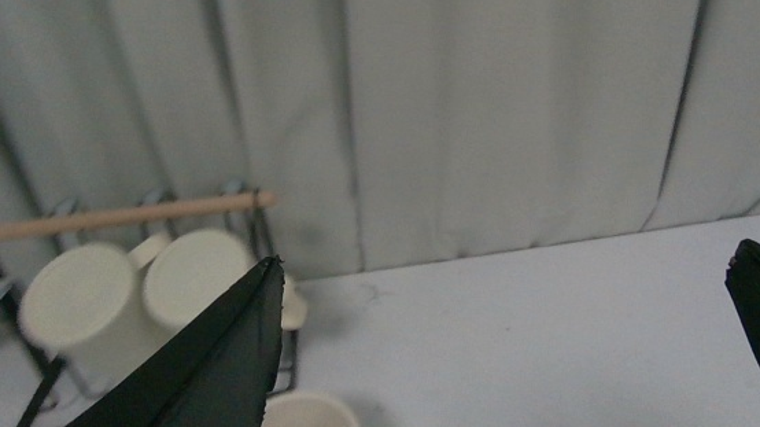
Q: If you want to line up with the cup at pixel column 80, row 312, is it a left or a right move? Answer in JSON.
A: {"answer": "left"}
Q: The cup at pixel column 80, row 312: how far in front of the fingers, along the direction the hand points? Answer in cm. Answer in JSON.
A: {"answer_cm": 18.5}
